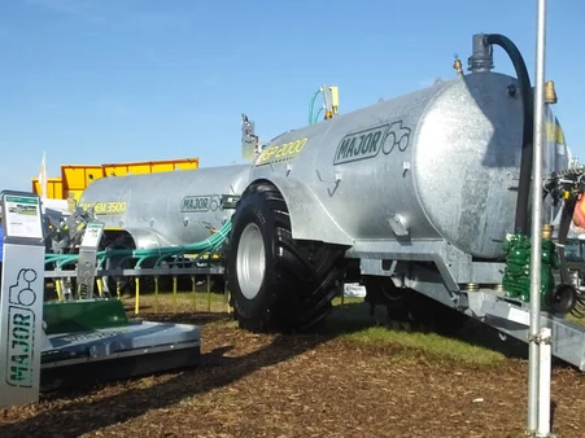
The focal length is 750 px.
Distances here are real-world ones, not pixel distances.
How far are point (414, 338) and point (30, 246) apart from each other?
13.7 feet

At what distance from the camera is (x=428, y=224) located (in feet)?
20.3

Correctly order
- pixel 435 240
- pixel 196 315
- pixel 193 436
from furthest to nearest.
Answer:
pixel 196 315
pixel 435 240
pixel 193 436

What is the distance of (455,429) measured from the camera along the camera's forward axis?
14.1 ft

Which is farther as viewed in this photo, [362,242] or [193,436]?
[362,242]

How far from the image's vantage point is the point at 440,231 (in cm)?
614

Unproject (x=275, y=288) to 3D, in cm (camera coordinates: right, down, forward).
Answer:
(-16, 66, 717)

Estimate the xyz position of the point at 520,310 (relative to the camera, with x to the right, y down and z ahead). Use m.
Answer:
(1.68, 0.67, 5.58)

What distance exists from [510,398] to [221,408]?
193 cm

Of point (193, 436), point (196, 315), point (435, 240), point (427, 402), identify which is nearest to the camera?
point (193, 436)

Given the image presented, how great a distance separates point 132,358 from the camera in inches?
217

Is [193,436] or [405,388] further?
[405,388]

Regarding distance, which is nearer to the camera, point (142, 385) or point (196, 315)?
point (142, 385)

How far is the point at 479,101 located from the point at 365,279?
2689 millimetres

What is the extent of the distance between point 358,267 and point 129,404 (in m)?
3.52

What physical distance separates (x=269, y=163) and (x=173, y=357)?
3661 mm

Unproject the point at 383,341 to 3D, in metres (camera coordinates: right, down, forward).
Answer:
(0.89, 1.20, 7.40)

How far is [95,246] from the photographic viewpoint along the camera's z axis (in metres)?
8.59

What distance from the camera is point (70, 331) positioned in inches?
235

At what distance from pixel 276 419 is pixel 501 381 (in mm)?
1989

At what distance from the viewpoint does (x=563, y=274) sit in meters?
5.98

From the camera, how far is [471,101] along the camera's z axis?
20.2ft

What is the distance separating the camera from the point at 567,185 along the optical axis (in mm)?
5911
